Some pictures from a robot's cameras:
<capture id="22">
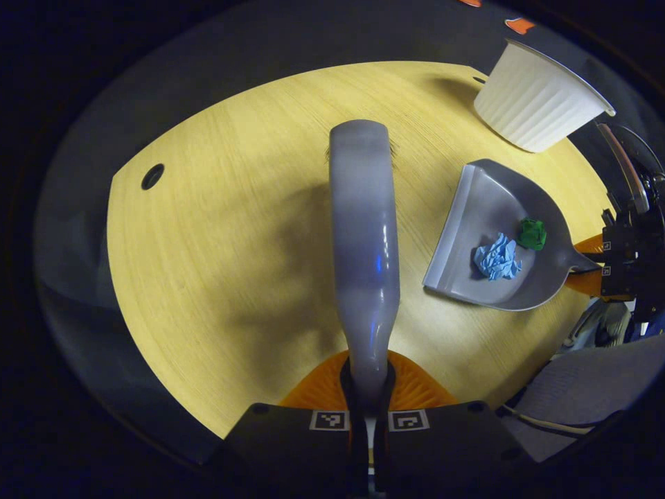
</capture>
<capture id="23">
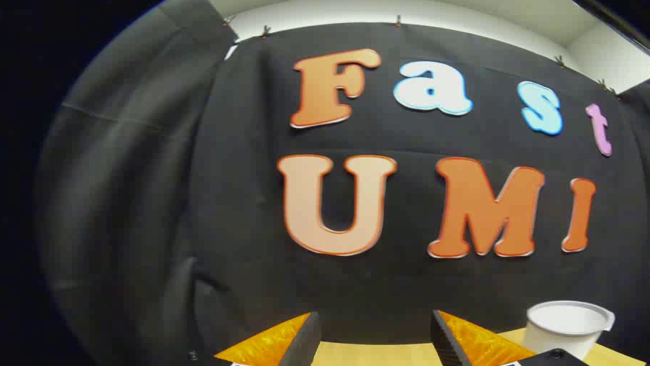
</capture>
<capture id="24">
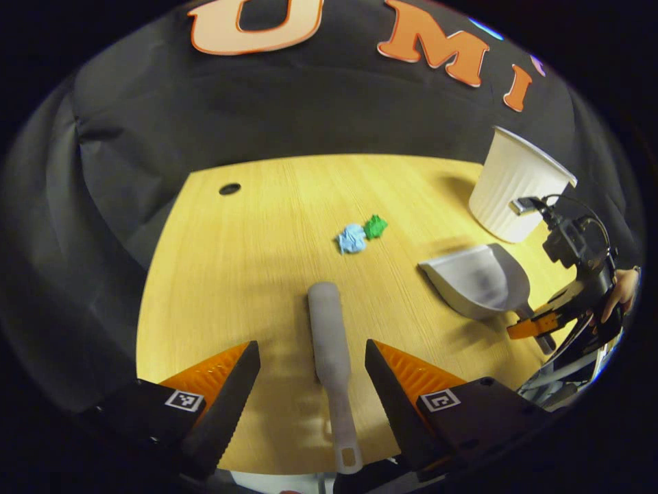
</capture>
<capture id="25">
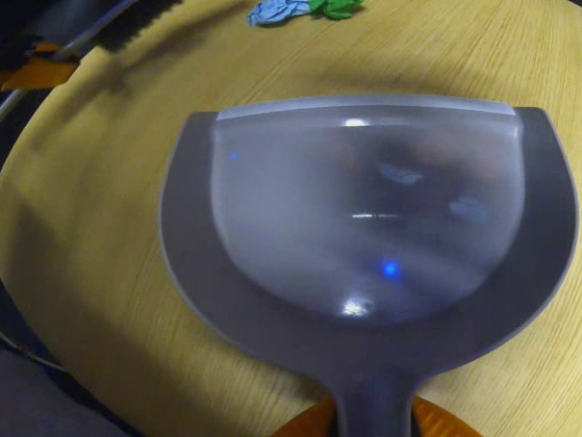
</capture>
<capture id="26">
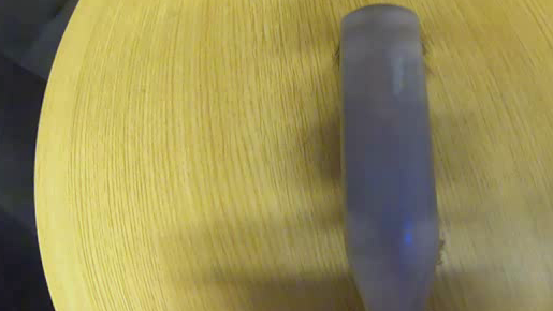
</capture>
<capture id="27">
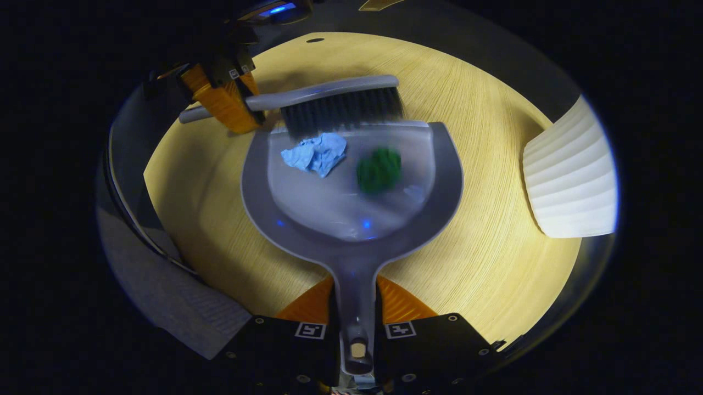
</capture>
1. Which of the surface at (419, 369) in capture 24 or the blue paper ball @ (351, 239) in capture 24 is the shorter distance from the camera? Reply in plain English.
Pretty sure it's the surface at (419, 369) in capture 24.
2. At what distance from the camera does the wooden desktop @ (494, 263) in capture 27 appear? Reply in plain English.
Approximately 17.0 cm.
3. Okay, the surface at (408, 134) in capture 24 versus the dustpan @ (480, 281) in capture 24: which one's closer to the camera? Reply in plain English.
It looks like the dustpan @ (480, 281) in capture 24 is nearer.
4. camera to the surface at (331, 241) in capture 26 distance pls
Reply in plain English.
The surface at (331, 241) in capture 26 sits about 17.4 cm away.
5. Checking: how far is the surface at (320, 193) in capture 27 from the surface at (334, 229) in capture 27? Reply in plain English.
Around 4.2 cm.
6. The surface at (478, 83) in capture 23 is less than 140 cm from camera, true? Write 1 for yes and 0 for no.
1
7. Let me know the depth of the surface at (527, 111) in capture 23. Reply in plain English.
Depth: 51.8 cm.
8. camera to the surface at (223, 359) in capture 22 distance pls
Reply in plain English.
20.8 cm from the camera.
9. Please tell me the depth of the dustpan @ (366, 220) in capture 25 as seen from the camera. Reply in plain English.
It's roughly 15.6 cm from the lens.
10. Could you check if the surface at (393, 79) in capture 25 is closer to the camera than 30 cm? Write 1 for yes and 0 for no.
1
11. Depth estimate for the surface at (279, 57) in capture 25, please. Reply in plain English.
I'd say 23.1 cm.
